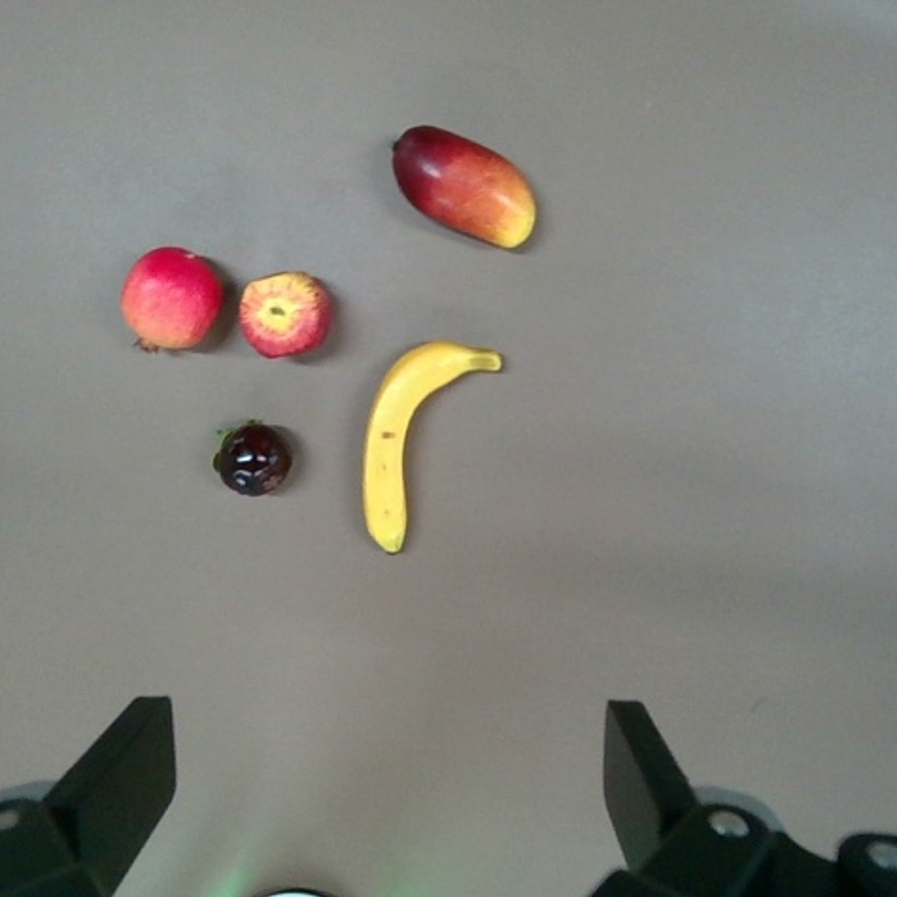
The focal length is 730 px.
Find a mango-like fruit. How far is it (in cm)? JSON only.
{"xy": [456, 180], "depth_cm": 53.9}
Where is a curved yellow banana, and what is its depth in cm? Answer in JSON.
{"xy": [435, 363], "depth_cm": 58.9}
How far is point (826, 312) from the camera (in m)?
0.596
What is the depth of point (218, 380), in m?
0.631
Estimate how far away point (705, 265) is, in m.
0.594
